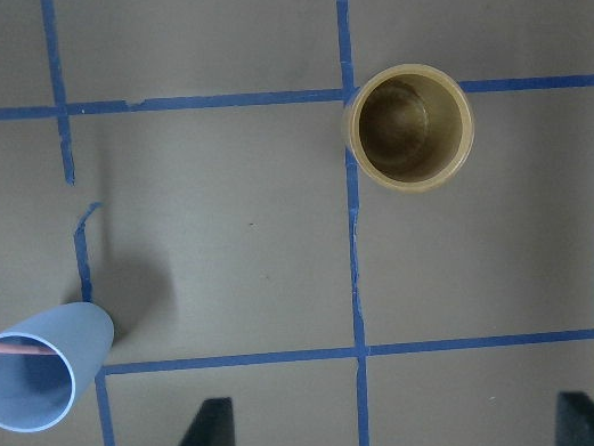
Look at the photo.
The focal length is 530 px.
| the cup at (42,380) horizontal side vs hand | left |
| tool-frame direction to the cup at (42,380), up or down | down |
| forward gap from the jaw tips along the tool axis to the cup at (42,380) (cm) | 26.7 |
